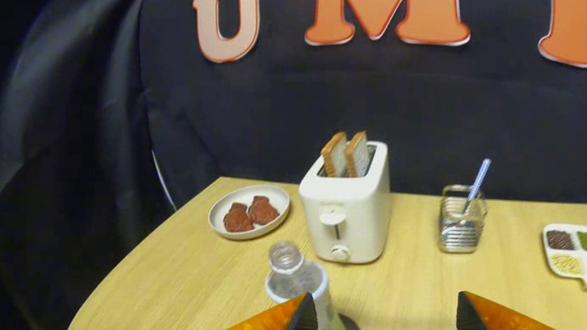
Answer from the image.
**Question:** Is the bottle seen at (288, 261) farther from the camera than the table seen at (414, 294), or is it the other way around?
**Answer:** I think the table.

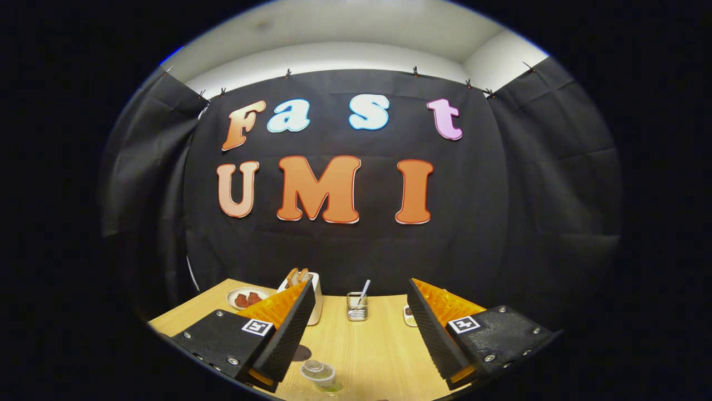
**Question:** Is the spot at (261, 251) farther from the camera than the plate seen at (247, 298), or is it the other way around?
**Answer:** I think the spot at (261, 251).

